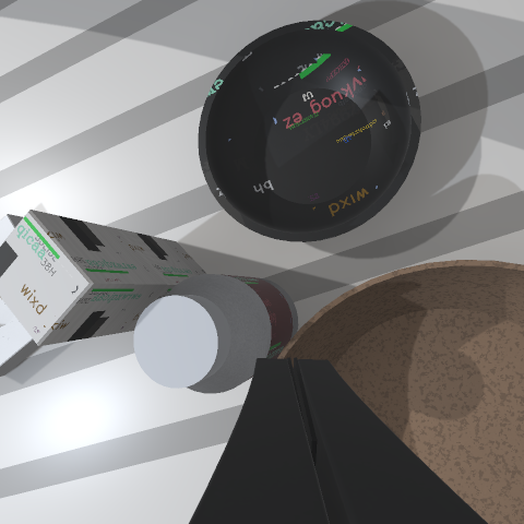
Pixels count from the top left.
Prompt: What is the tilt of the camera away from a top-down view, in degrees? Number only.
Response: 15

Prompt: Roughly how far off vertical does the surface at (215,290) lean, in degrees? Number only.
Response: 27

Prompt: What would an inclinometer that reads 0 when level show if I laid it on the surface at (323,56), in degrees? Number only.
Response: 51

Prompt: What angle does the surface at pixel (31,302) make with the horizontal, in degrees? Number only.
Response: 0

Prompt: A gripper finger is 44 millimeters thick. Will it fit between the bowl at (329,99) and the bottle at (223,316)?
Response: No

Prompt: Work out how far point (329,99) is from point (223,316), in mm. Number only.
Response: 136

